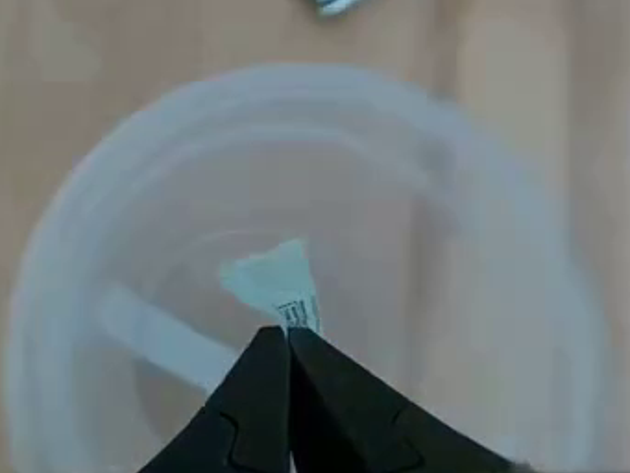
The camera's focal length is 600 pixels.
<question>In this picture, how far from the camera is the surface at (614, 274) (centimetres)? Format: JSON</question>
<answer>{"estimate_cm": 19.2}</answer>
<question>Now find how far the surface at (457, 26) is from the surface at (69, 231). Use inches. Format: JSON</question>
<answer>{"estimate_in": 5.2}</answer>
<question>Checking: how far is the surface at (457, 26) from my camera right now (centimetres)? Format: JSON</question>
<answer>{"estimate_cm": 19.4}</answer>
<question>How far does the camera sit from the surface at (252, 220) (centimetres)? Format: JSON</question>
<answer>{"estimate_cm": 16.0}</answer>
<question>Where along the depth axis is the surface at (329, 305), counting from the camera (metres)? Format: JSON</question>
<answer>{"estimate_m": 0.161}</answer>
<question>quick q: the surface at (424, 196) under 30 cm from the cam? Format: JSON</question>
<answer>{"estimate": true}</answer>
